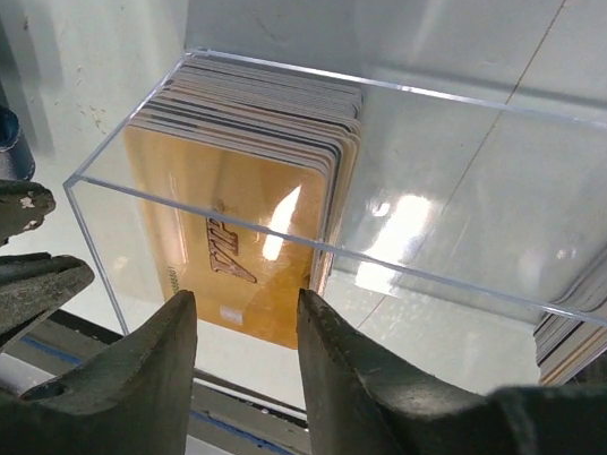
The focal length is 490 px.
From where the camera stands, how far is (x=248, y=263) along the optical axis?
146mm

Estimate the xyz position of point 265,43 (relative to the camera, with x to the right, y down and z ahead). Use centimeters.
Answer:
(-1.1, -5.2, 13.9)

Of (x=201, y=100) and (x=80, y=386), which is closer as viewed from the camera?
(x=80, y=386)

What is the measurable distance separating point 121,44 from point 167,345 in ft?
0.34

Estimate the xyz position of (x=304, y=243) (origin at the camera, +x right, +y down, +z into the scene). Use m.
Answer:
(0.000, 0.004, 0.130)

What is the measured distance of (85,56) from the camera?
159 millimetres

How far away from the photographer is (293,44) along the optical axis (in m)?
0.14

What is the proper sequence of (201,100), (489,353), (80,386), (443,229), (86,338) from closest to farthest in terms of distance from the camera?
(80,386) < (201,100) < (443,229) < (489,353) < (86,338)

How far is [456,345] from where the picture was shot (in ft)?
0.71

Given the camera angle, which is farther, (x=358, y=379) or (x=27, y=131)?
(x=27, y=131)

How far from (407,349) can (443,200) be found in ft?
0.31

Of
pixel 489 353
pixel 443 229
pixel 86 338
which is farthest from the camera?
pixel 86 338

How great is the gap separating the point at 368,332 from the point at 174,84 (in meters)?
0.15

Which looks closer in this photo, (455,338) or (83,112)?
(83,112)

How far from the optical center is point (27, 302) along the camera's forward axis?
0.11 metres

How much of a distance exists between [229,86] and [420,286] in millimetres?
110

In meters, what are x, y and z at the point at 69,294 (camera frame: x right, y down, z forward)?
(-0.061, 0.018, 0.121)

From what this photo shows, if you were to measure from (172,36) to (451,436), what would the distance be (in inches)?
5.39

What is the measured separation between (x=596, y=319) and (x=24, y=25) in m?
0.20

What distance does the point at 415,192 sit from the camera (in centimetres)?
16.3

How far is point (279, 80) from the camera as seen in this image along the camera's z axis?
0.452 feet

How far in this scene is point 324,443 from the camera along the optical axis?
96 millimetres

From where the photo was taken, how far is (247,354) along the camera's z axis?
0.28 metres
